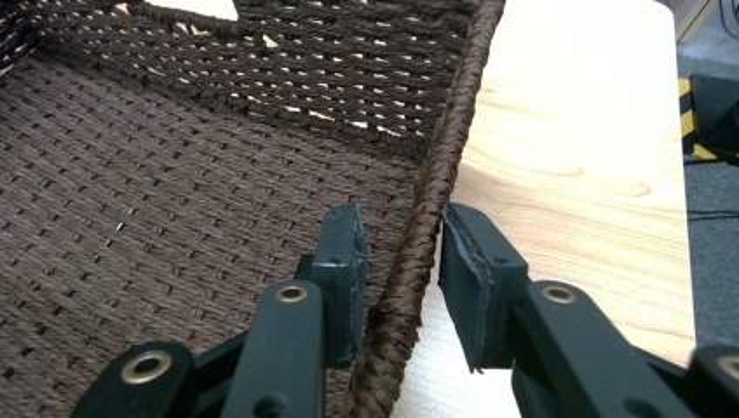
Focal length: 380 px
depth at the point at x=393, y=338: 8.0 centimeters.
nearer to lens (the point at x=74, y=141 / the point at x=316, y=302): The point at x=316, y=302.
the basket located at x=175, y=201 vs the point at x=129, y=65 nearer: The basket located at x=175, y=201.
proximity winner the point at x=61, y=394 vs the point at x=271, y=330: The point at x=271, y=330.
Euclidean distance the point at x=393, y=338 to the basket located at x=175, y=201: 20.9 centimeters.
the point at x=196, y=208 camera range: 23.8 centimeters.
